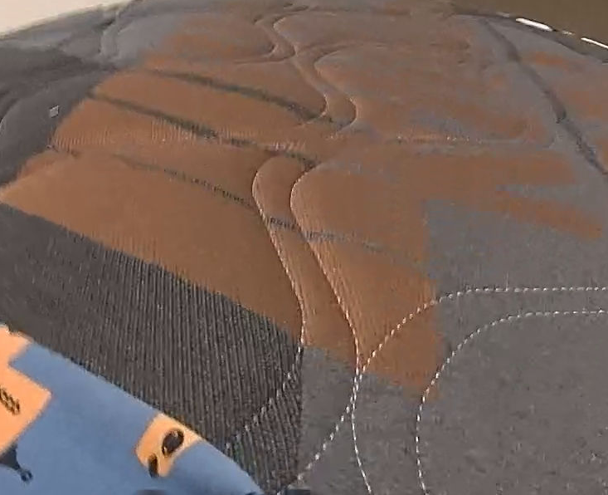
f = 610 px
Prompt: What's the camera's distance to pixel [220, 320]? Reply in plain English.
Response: The camera is 22.6 cm from pixel [220, 320].

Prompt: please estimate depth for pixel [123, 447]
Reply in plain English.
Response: The camera is 16.6 cm from pixel [123, 447].

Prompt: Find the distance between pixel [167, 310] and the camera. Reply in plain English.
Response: 22.8 cm.

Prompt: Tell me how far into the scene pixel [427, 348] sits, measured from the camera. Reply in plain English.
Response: 22.4 cm or so.

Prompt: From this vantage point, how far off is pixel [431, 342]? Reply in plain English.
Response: The depth is 22.7 cm.

